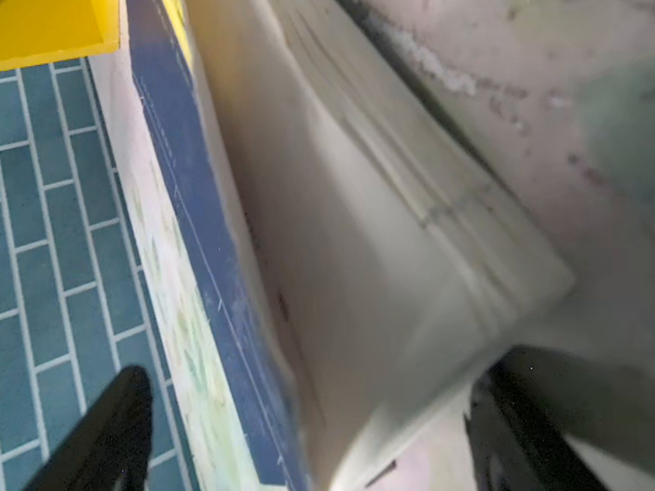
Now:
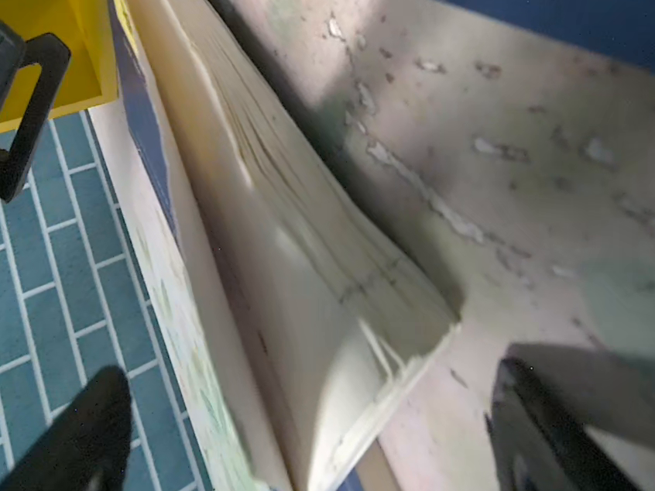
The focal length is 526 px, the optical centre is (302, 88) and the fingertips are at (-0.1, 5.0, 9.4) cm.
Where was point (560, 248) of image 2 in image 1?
[559, 74]
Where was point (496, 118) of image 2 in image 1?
out of view
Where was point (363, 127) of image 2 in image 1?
out of view
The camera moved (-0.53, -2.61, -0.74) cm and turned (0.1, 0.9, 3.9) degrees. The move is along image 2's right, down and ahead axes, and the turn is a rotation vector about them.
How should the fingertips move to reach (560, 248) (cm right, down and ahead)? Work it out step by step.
Same point in image 1: (559, 74)
Lens distortion: small
Corrected for the turn = (559, 74) rotated by (-0.1, -0.9, -3.9) degrees = (547, 58)
Parallax in y = 58 - 248 = -190 px
Pixels from centre = 58 - 88 = -30 px
Depth = (focal length * move down - pixels from centre * move ahead) / parallax = (526 * (-2.61) - (-30) * (-0.74)) / (-190) = (-1372.86 - 22.2) / (-190) = -1395.06 / (-190) = 7.3 cm
Right of the camera = (x - centre x) * depth / focal length = (560 - 302) * 7.3 / 526 = 3.6 cm
Down from the camera = (y - centre y) * depth / focal length = (248 - 88) * 7.3 / 526 = 2.2 cm
Offset = (right, down, depth) - fingertips = (3.6, 2.2, 7.3) - (-0.1, 5.0, 9.4) = (3.7, -2.8, -2.1) cm
If I closed now, would that point be between the fingertips? no
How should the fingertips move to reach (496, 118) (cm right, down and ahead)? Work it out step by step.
Same point in image 1: out of view, so can't triangulate
Depth ~ 8.2 cm
Right of the camera = (x - centre x) * depth / focal length = (496 - 302) * 8.2 / 526 = 3.0 cm
Down from the camera = (y - centre y) * depth / focal length = (118 - 88) * 8.2 / 526 = 0.5 cm
Offset = (right, down, depth) - fingertips = (3.0, 0.5, 8.2) - (-0.1, 5.0, 9.4) = (3.1, -4.5, -1.2) cm
If I closed now, would that point be between the fingertips? no
